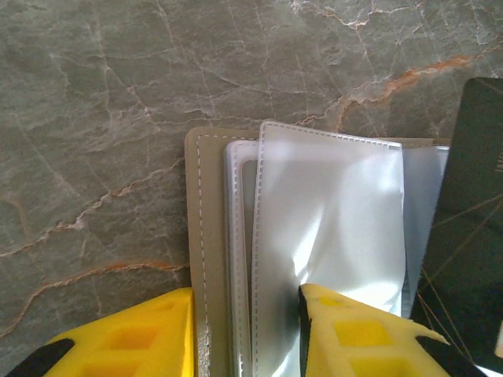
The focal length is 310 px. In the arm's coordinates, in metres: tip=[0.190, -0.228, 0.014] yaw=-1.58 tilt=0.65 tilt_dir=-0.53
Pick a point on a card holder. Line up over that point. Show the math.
Card holder: pixel (208, 235)
Going straight down, the gripper lands at: (251, 303)
Offset right in the picture ≈ -0.013 m
Offset up in the picture ≈ 0.021 m
Picture right, in the arm's axes = (cos(yaw), sin(yaw)) = (cos(-1.58), sin(-1.58)) = (-0.009, -1.000)
Picture up, in the arm's axes = (-sin(yaw), cos(yaw)) = (1.000, -0.009)
Move = offset right × picture right + offset up × picture up = -0.013 × (-0.009, -1.000) + 0.021 × (1.000, -0.009) = (0.021, 0.013) m
Goal = tip + move = (0.190, -0.228) + (0.021, 0.013) = (0.211, -0.215) m
Length of the move = √(0.021² + 0.013²) = 0.025 m
Lined up already (within 0.02 m)? 0.025 ≥ 0.02, so no
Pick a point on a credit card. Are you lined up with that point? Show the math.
Credit card: pixel (464, 220)
Going straight down, the gripper lands at: (251, 303)
Offset right in the picture ≈ 0.059 m
Offset up in the picture ≈ 0.025 m
Picture right, in the arm's axes = (cos(yaw), sin(yaw)) = (cos(-1.58), sin(-1.58)) = (-0.009, -1.000)
Picture up, in the arm's axes = (-sin(yaw), cos(yaw)) = (1.000, -0.009)
Move = offset right × picture right + offset up × picture up = 0.059 × (-0.009, -1.000) + 0.025 × (1.000, -0.009) = (0.024, -0.059) m
Goal = tip + move = (0.190, -0.228) + (0.024, -0.059) = (0.214, -0.287) m
Length of the move = √(0.024² + (-0.059)²) = 0.064 m
Lined up (within 0.02 m)? 0.064 ≥ 0.02, so no
